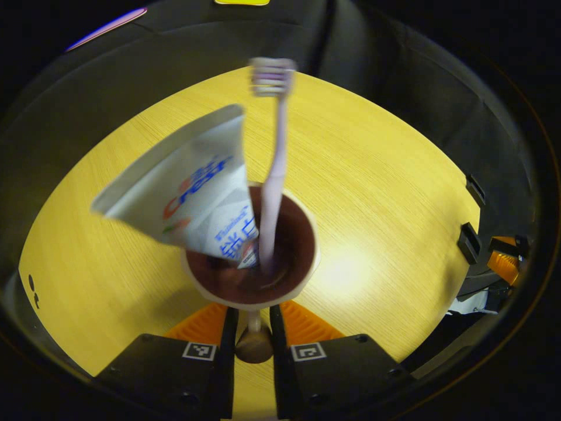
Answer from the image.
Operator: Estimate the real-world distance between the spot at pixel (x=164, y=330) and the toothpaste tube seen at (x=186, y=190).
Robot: 21.4 centimetres.
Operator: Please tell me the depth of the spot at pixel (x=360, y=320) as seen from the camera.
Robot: 17.0 centimetres.
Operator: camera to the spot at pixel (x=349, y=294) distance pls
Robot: 18.3 centimetres.
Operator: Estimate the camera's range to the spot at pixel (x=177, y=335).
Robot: 6.7 centimetres.
